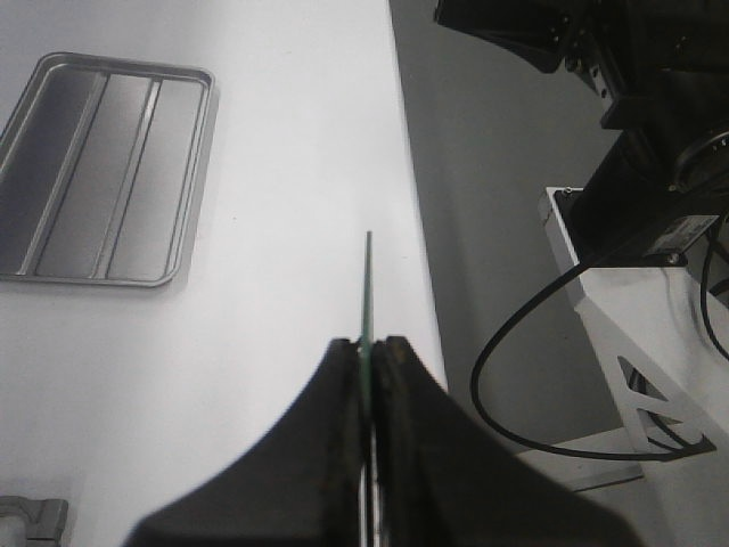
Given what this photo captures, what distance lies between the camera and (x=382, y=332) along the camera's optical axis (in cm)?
38.9

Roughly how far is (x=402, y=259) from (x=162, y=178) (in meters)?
0.20

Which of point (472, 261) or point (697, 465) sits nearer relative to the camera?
point (697, 465)

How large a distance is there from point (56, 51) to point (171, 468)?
395 millimetres

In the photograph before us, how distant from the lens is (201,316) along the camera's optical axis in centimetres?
37.3

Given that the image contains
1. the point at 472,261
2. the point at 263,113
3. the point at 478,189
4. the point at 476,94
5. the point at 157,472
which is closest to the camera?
the point at 157,472

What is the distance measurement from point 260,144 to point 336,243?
12.1 cm

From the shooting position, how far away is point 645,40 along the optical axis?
0.27m

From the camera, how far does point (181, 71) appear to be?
506mm

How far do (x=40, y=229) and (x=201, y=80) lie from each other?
0.655 ft

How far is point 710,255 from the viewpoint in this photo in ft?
1.45

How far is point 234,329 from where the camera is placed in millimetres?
370

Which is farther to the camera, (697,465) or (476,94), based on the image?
(476,94)

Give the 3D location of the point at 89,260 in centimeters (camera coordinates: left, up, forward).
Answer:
(18.7, -0.8, 38.1)

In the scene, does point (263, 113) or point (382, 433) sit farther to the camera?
point (263, 113)

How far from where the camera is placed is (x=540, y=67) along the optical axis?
31.1 centimetres

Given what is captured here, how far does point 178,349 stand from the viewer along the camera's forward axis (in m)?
0.36

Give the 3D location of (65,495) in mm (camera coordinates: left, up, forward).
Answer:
(159, -130, 298)

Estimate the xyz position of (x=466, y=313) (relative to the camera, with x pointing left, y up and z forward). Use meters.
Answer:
(-0.222, -0.144, 1.228)

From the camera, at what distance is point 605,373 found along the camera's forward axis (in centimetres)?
48.1

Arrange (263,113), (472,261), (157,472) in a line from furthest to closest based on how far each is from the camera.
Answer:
(472,261), (263,113), (157,472)

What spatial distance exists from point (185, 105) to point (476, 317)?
88.3cm

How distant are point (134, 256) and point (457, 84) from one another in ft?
4.86
